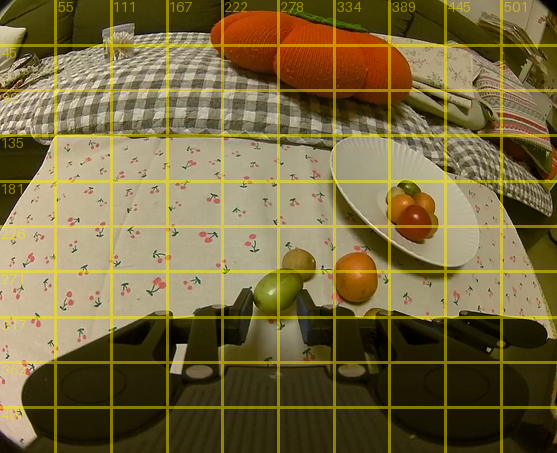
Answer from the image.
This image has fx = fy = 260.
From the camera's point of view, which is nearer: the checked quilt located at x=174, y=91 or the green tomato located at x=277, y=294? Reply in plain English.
Pretty sure it's the green tomato.
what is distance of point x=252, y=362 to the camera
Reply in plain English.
Roughly 17.1 cm from the viewpoint.
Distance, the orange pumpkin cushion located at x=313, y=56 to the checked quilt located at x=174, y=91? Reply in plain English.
About 19.1 cm.
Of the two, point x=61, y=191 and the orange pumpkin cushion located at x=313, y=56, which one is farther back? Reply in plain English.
The orange pumpkin cushion located at x=313, y=56 is more distant.
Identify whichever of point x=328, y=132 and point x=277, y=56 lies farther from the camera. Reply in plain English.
The more distant is point x=328, y=132.
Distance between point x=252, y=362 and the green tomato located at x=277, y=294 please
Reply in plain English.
The distance is about 5.9 cm.
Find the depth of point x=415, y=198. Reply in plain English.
Its depth is about 27.9 cm.
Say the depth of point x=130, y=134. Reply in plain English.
Roughly 29.6 cm.
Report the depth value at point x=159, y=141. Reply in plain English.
Around 30.3 cm.
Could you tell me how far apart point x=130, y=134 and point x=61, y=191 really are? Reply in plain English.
It's about 12.2 cm.
